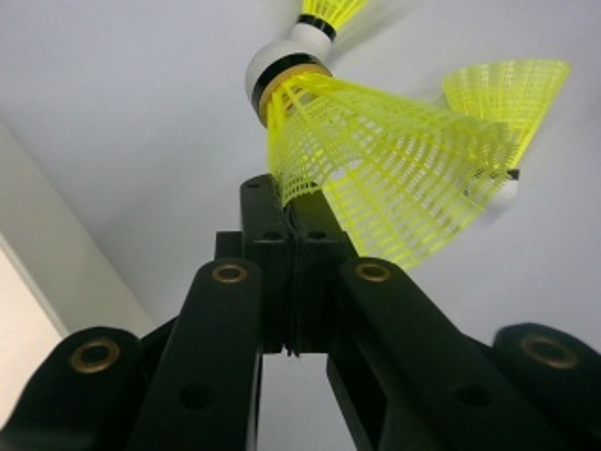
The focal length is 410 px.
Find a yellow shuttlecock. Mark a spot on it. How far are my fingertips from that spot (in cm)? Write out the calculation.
Where the fingertips would meet: at (265, 207), depth ~ 10.8 cm
Yellow shuttlecock: at (504, 91), depth ~ 22.0 cm
Forward = object depth - fingertip depth = 22.0 - 10.8 = 11.2 cm
Right of the fingertips ~ 13.5 cm
Down from the fingertips ~ -6.9 cm
Distance = sqrt(forward**2 + right**2 + down**2) = sqrt(11.2**2 + 13.5**2 + (-6.9)**2) = 18.8 cm
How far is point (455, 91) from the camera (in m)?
0.239
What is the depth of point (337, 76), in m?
0.270
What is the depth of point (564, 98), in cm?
27.9
